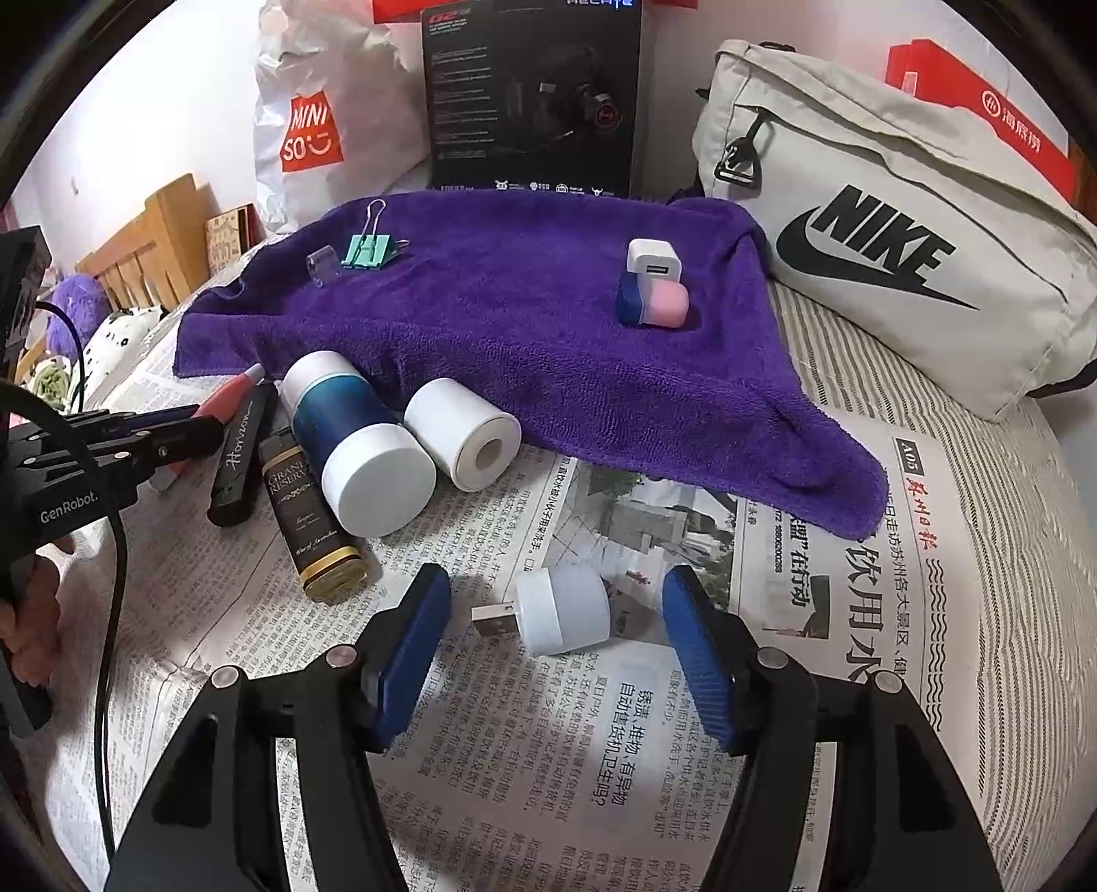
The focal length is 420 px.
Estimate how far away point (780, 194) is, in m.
0.21
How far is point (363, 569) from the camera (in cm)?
12.2
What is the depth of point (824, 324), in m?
0.23
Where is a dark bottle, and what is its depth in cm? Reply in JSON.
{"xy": [309, 522], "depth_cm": 12.5}
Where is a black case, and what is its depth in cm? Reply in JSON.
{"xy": [240, 457], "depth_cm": 14.3}
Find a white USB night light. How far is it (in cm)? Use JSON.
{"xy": [563, 611], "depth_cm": 10.2}
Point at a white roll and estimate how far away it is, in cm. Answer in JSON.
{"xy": [467, 436], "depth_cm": 12.5}
